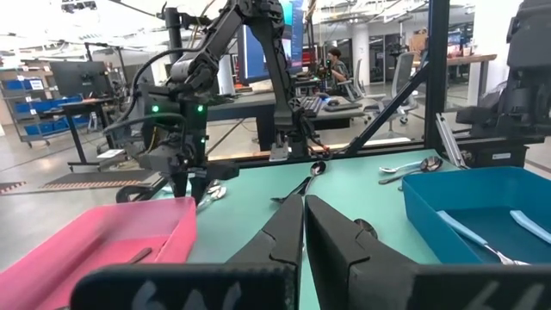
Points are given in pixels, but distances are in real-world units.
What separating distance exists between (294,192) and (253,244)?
0.541m

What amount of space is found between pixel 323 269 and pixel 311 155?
0.725 metres

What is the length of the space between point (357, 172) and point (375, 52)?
443.2 cm

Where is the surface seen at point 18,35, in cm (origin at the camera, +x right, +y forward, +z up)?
(-399.6, 425.6, 187.3)

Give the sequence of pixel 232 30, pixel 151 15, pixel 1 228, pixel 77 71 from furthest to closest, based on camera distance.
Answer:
pixel 151 15 > pixel 77 71 > pixel 1 228 > pixel 232 30

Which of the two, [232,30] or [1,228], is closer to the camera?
[232,30]

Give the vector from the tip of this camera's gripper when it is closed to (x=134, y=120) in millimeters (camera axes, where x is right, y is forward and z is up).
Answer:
(-237, 330, 78)

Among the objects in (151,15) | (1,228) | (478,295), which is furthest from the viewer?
(151,15)

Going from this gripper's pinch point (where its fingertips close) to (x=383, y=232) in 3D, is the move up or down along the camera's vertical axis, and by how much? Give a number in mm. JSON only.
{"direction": "down", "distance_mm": 98}

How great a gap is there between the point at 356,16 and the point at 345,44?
0.435m

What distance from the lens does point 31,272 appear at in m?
0.354

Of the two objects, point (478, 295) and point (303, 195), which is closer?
point (478, 295)

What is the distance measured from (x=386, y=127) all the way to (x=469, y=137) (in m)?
0.229

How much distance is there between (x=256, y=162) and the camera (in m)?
0.812

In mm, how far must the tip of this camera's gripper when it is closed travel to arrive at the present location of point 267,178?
587

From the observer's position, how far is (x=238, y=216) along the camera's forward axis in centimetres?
52.9

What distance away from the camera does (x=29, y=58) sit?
437.6 cm

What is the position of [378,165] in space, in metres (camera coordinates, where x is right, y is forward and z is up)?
(0.249, 0.692, -0.021)

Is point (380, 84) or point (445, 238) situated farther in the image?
point (380, 84)

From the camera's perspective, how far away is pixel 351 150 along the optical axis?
777mm

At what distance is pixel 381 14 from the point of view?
4.339 meters

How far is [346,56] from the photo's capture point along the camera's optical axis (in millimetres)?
4567

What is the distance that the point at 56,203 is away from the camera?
115.74 inches

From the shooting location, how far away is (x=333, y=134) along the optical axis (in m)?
1.162

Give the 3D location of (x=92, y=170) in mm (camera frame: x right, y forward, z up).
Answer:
(-2621, 3904, -178)

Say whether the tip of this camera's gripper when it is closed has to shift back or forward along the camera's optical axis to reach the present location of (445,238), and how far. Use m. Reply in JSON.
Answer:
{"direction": "forward", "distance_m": 0.223}

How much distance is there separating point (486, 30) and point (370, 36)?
1.600 metres
